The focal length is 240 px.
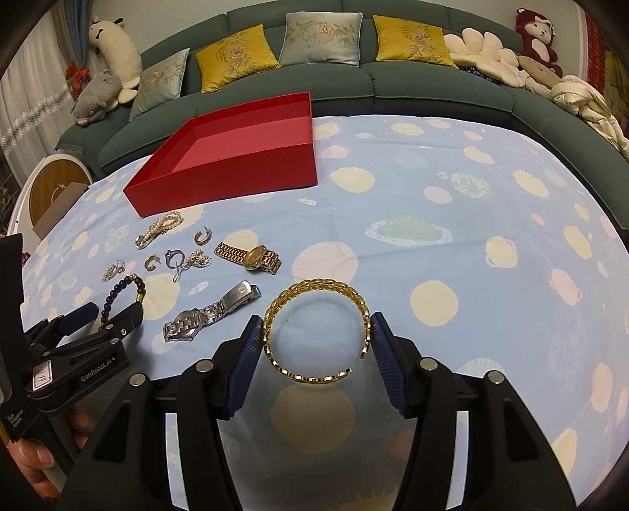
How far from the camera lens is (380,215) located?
0.20m

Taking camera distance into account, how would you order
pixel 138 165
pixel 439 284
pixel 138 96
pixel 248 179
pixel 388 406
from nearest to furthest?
pixel 388 406, pixel 439 284, pixel 248 179, pixel 138 165, pixel 138 96

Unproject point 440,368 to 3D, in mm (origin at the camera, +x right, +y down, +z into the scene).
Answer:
(43, 39, 68)

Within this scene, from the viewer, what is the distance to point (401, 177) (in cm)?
23.9

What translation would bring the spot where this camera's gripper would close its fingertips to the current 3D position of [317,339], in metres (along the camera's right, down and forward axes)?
(0.000, 0.016, 0.014)

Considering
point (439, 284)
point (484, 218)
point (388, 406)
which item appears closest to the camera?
point (388, 406)

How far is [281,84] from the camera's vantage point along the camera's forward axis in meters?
0.76

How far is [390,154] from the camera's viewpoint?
27.1 cm

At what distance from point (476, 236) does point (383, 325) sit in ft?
0.46

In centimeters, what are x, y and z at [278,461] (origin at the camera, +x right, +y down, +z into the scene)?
(-2.0, 11.3, 9.6)

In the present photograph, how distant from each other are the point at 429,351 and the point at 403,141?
279mm

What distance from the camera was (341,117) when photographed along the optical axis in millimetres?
364

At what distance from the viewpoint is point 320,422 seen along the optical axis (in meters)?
0.11

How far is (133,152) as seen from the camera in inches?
32.48

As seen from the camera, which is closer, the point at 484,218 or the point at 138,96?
the point at 484,218

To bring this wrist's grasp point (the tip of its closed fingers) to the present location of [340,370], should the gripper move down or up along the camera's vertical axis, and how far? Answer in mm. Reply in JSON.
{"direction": "down", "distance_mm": 31}

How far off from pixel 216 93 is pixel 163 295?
1.04 meters

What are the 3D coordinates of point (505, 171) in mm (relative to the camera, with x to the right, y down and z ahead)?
(256, -112, 235)

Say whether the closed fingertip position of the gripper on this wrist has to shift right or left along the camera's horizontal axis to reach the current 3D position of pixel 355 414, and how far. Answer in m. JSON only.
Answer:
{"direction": "right", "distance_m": 0.022}

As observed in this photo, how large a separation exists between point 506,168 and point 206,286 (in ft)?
1.26

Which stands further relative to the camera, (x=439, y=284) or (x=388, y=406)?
(x=439, y=284)

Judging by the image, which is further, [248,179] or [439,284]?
[248,179]

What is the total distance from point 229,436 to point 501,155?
451 millimetres

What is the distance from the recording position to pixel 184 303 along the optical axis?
0.17 meters

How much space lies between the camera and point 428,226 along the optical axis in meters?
0.19

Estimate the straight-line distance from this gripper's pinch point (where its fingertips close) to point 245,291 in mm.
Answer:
56

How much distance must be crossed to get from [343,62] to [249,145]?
97.6 cm
